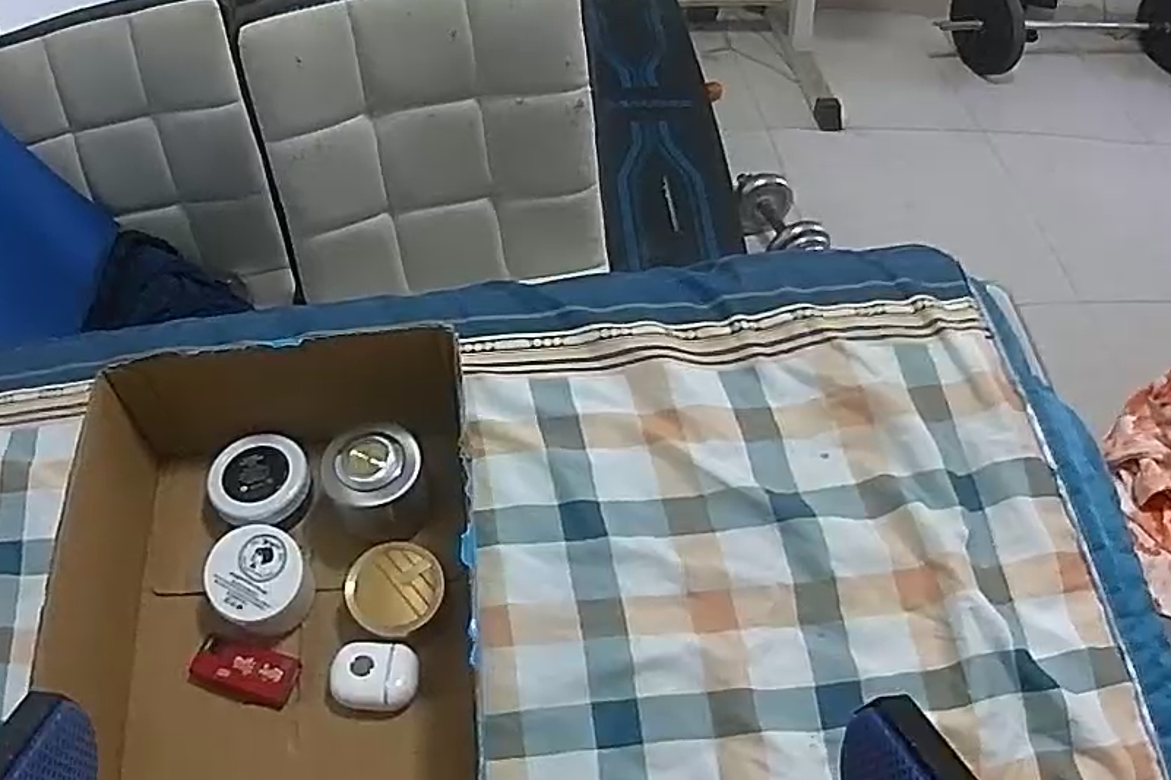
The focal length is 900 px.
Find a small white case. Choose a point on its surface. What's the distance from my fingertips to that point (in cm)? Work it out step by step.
Where the fingertips would meet: at (469, 692), depth ≈ 12.9 cm
Small white case: at (372, 675), depth ≈ 54.4 cm
Forward = object depth - fingertip depth = 54.4 - 12.9 = 41.5 cm
Right of the fingertips ≈ -5.7 cm
Down from the fingertips ≈ 10.7 cm
Total distance = √(forward² + right² + down²) = √(41.5² + (-5.7)² + 10.7²) = 43.2 cm
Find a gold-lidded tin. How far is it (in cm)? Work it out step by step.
Position in the image: (393, 585)
Edge pixels: (342, 590), (445, 590)
Apparent size = 445 - 342 = 103 px
True size ≈ 6.6 cm
Depth = focal length × true size / apparent size = 900 × 6.6 / 103 = 57.7 cm
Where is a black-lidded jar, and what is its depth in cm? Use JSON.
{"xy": [258, 478], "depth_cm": 62.8}
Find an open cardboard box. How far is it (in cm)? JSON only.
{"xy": [79, 563], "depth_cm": 53.8}
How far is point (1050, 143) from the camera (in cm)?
187.2
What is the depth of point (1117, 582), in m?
0.516
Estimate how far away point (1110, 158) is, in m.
1.830
